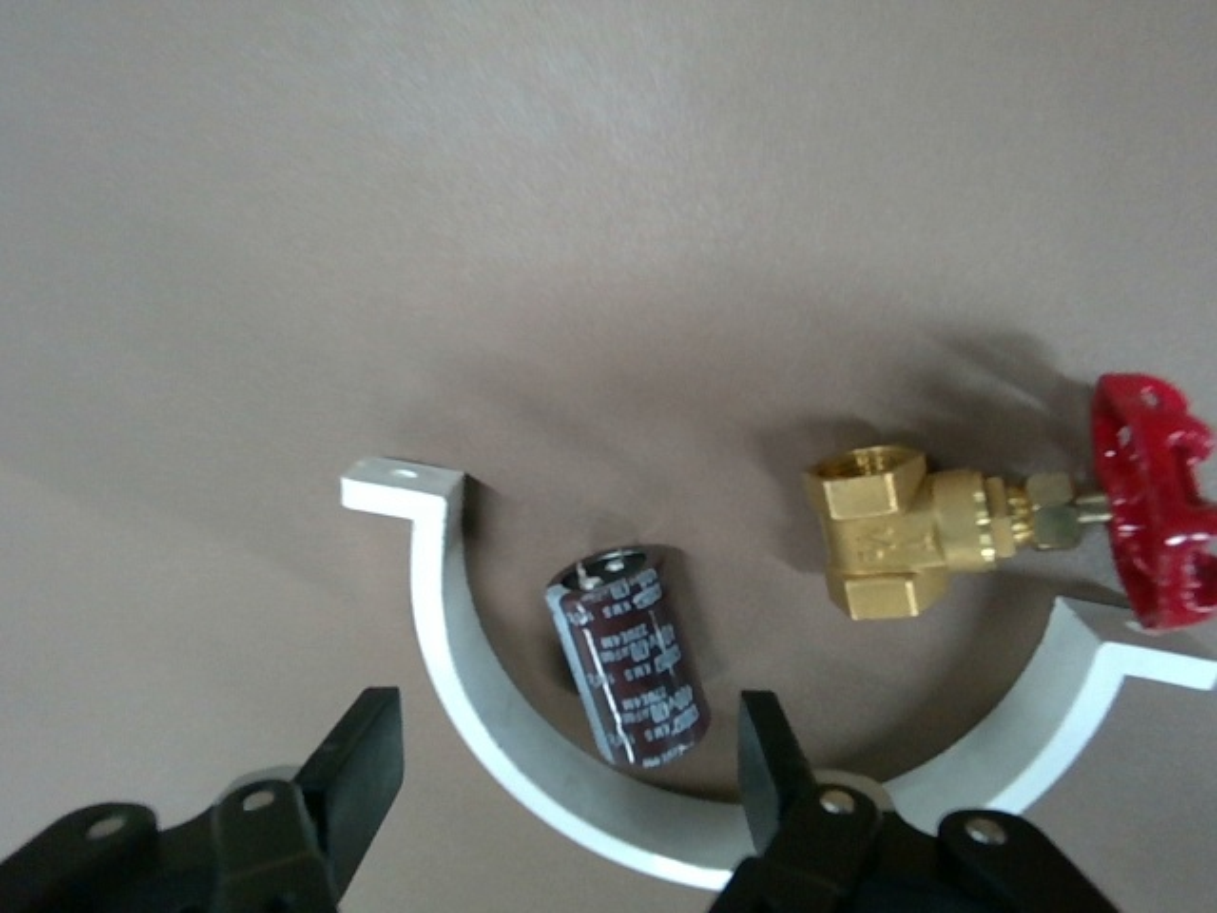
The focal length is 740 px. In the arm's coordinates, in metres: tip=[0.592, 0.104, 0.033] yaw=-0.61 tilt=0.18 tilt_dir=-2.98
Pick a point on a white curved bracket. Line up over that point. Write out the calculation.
White curved bracket: pixel (476, 721)
Spot straight below the gripper: (579, 711)
Error right in the picture: about -0.027 m
Error up in the picture: about -0.005 m
Picture right, in the arm's axes = (cos(yaw), sin(yaw)) = (cos(-0.61), sin(-0.61)) = (0.820, -0.573)
Picture up, in the arm's axes = (-sin(yaw), cos(yaw)) = (0.573, 0.820)
Move = error right * picture right + error up * picture up = -0.027 * (0.820, -0.573) + (-0.005) * (0.573, 0.820) = (-0.025, 0.011) m
Target = tip + move = (0.592, 0.104) + (-0.025, 0.011) = (0.567, 0.115) m
Distance to move = sqrt((-0.025)^2 + 0.011^2) = 0.027 m
Lined up before the move (within 0.02 m)? 0.027 >= 0.02, so no
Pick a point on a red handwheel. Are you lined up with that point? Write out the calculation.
Red handwheel: pixel (1136, 499)
Spot straight below the gripper: (579, 711)
Error right in the picture: about 0.112 m
Error up in the picture: about 0.058 m
Picture right, in the arm's axes = (cos(yaw), sin(yaw)) = (cos(-0.61), sin(-0.61)) = (0.820, -0.573)
Picture up, in the arm's axes = (-sin(yaw), cos(yaw)) = (0.573, 0.820)
Move = error right * picture right + error up * picture up = 0.112 * (0.820, -0.573) + 0.058 * (0.573, 0.820) = (0.125, -0.017) m
Target = tip + move = (0.592, 0.104) + (0.125, -0.017) = (0.717, 0.087) m
Distance to move = sqrt(0.125^2 + (-0.017)^2) = 0.126 m
Lined up (within 0.02 m)? 0.126 >= 0.02, so no
